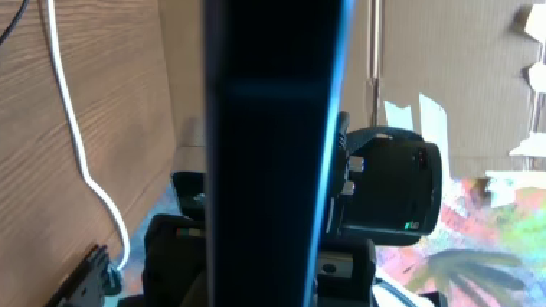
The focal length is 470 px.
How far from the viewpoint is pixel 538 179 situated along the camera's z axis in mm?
1032

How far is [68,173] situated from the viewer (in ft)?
2.04

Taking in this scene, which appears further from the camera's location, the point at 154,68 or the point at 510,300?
the point at 510,300

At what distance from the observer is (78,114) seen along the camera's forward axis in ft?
2.11

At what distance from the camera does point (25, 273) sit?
53.5 cm

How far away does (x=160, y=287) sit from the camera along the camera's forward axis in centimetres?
21.7

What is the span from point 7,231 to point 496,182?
37.11 inches

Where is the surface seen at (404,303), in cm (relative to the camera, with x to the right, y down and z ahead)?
(11.3, 13.0, 42.4)

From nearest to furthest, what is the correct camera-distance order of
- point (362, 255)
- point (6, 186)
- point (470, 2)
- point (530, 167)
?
point (362, 255)
point (6, 186)
point (470, 2)
point (530, 167)

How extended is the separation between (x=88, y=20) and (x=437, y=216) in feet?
1.92

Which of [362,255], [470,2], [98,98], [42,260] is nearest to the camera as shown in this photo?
[362,255]

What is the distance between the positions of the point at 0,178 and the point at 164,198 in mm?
516

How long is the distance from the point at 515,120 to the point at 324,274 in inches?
35.38

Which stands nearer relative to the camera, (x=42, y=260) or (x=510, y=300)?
(x=42, y=260)

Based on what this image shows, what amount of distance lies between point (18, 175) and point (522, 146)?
37.08 inches

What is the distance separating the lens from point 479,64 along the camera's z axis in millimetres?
945

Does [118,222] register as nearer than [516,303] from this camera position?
Yes

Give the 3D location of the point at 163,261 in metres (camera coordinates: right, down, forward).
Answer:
(-0.050, 0.049, 0.211)

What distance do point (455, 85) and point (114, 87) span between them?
66.4cm

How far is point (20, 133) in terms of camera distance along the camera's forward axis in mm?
520

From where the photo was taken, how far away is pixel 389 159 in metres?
0.27

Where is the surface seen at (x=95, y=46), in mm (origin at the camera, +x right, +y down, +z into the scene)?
(-272, -163, 691)

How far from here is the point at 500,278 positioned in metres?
1.14
